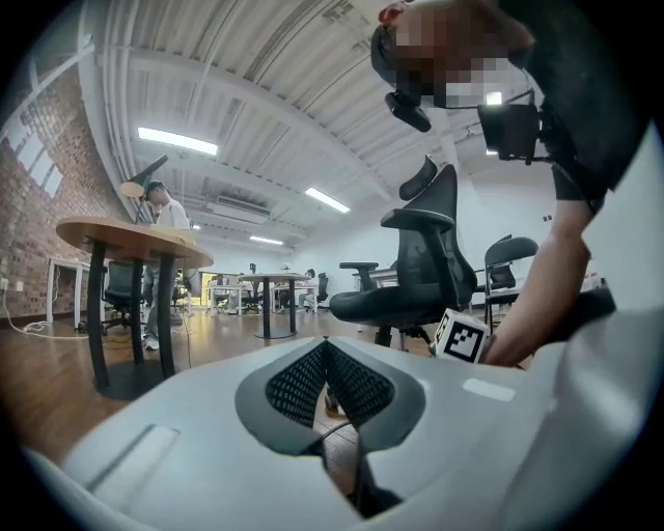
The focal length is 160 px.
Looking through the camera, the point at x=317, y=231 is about 4.79 metres away.
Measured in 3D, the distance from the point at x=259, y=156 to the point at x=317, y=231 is 2.82 metres.
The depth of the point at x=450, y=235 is 0.50 metres.
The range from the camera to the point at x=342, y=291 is 4.03 metres.
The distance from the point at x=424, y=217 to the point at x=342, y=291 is 3.80 metres.
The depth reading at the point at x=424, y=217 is 0.34 metres.
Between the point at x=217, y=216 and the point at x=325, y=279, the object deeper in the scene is the point at x=325, y=279.
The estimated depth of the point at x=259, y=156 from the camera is 2.23 metres.
